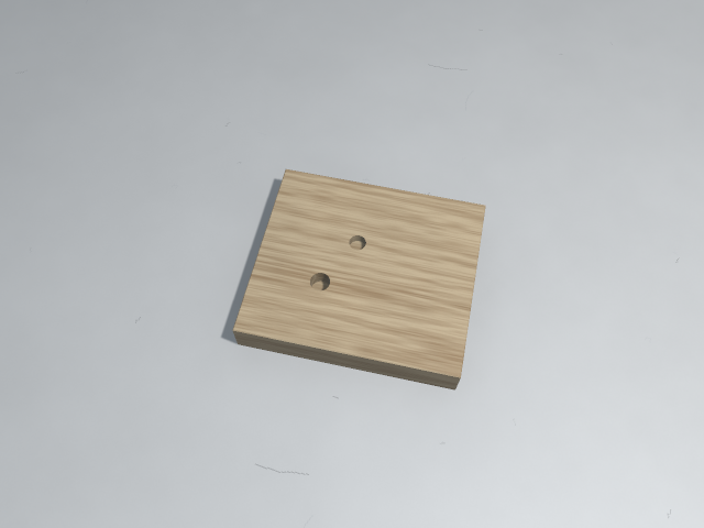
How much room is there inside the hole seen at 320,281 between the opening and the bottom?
approximately 9 millimeters
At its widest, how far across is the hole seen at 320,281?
approximately 10 millimeters
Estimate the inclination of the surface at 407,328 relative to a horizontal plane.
approximately 0°
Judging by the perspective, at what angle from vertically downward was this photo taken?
approximately 29°
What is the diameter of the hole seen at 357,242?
approximately 9 millimeters
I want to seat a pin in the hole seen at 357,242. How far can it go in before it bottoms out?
approximately 6 millimeters
